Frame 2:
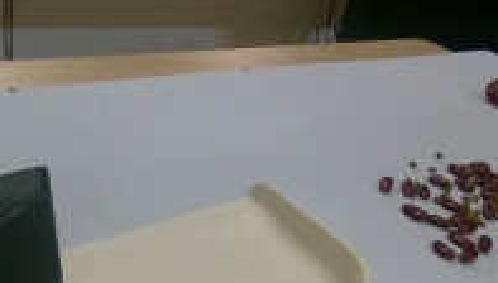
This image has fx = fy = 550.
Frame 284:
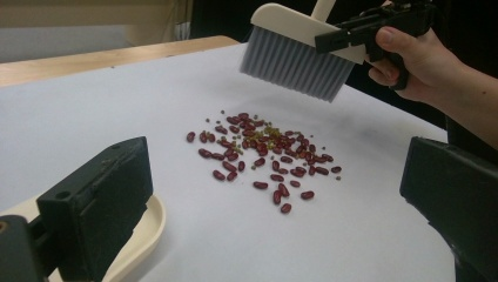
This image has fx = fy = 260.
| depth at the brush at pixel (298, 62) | 35 centimetres |
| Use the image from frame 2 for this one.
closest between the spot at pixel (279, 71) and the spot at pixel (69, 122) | the spot at pixel (69, 122) |
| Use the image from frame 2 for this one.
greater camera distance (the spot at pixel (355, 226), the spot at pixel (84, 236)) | the spot at pixel (355, 226) |
